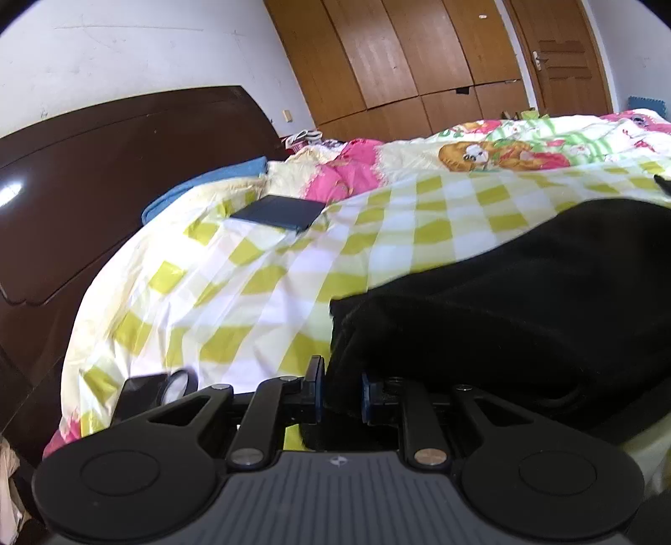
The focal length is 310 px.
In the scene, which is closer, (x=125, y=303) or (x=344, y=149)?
(x=125, y=303)

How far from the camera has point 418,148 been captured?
33.50 inches

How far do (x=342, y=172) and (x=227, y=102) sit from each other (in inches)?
27.87

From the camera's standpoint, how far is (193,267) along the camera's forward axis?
0.468 meters

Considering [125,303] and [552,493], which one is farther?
[125,303]

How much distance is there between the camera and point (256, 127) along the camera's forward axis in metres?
1.217

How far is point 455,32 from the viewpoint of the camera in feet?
4.898

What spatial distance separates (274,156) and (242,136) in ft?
0.657

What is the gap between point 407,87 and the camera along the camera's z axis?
72.03 inches

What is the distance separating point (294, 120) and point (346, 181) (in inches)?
55.22

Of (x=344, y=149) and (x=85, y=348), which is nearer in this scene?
(x=85, y=348)

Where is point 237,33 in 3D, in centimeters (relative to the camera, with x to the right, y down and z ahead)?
(-59.9, -152.2, 134.1)

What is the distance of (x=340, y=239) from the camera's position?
46.2 centimetres

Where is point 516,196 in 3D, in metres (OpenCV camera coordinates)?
(0.267, -0.141, 0.407)

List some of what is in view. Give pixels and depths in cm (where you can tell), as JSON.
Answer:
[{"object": "black pants", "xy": [503, 302]}, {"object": "headboard", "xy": [105, 176], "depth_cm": 57.6}, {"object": "bed", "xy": [252, 268], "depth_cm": 44.0}]

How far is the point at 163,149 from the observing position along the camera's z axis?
758 millimetres

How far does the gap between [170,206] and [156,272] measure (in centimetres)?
16.2

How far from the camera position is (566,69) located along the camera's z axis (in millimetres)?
1626
